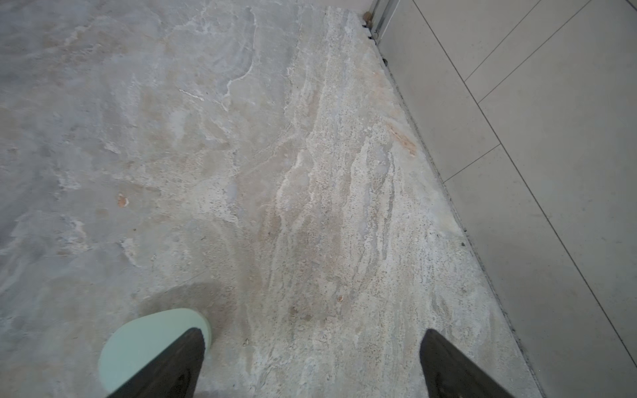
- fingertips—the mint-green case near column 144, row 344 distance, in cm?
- 12.7 centimetres.
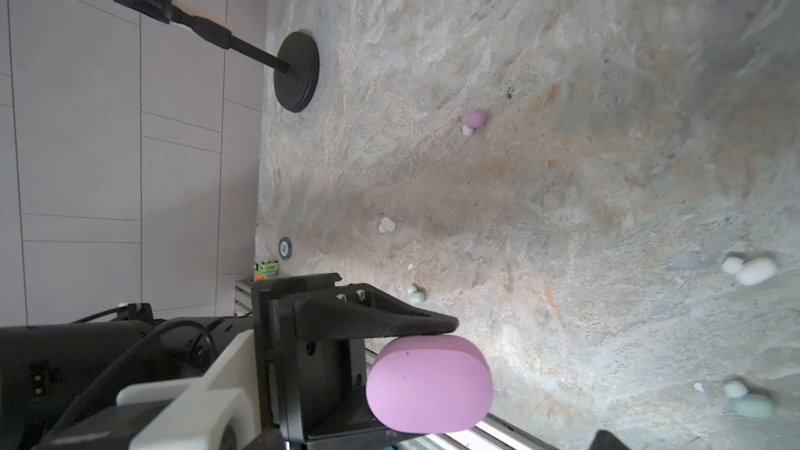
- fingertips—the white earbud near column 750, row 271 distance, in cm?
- 25.8 centimetres.
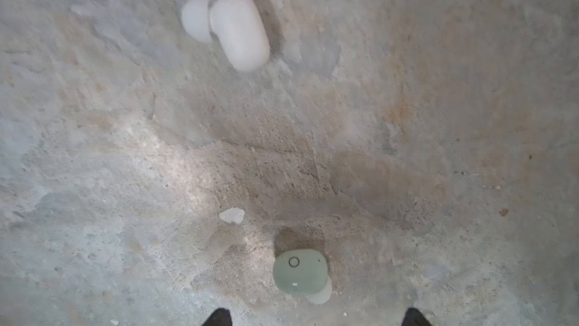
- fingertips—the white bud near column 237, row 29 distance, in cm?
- 9.1 centimetres.
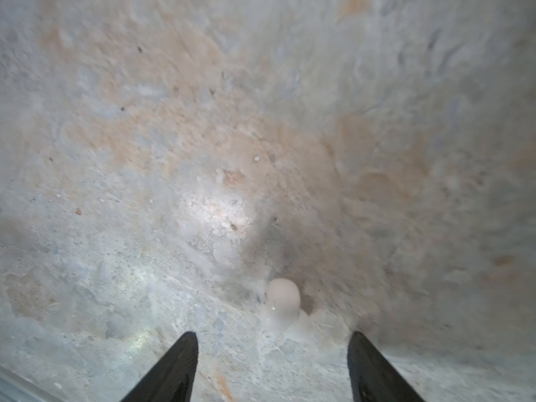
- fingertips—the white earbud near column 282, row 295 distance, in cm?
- 1.8 centimetres.
